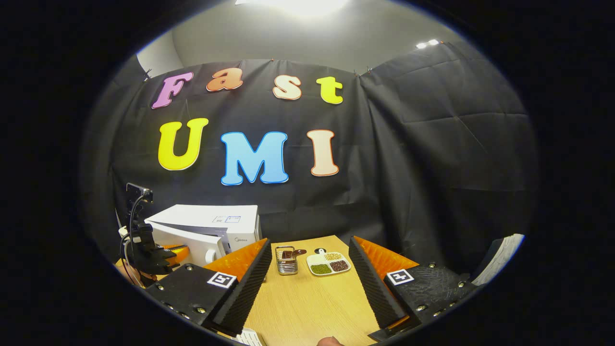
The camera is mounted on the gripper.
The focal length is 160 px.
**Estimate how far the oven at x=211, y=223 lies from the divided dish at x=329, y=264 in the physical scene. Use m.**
Looks like 0.437 metres.

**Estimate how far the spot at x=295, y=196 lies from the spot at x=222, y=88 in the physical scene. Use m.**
Looks like 0.837 metres.

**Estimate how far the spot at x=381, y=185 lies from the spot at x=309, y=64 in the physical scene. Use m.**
Looks like 1.107 metres.

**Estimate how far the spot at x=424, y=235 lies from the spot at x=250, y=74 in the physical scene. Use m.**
Looks like 1.463 metres.

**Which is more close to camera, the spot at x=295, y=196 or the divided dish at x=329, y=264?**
The closer one is the divided dish at x=329, y=264.

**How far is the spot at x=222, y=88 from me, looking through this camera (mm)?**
I'd say 656 millimetres.

